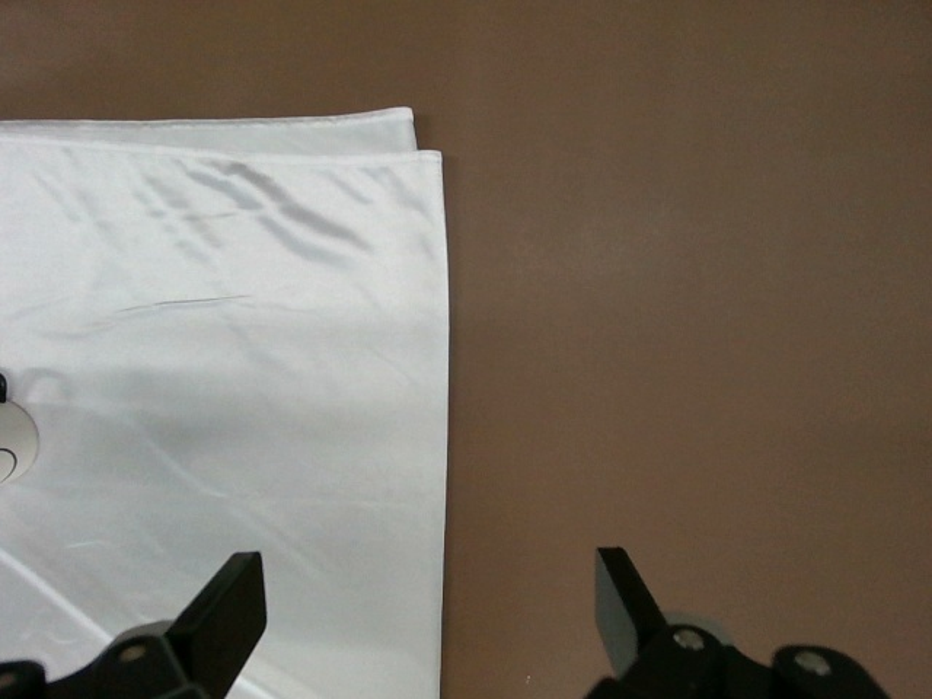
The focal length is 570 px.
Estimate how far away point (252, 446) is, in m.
0.56
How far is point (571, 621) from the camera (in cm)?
57.4
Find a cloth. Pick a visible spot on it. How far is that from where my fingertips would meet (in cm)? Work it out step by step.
Where the fingertips would meet: pixel (432, 557), depth ≈ 16.4 cm
Cloth: pixel (224, 321), depth ≈ 54.6 cm
Ahead = object depth - fingertip depth = 54.6 - 16.4 = 38.2 cm
Right of the fingertips ≈ -22.7 cm
Down from the fingertips ≈ -9.0 cm
Straight-line distance = sqrt(ahead^2 + right^2 + down^2) = sqrt(38.2^2 + (-22.7)^2 + (-9.0)^2) = 45.3 cm
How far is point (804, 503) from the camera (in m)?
0.55
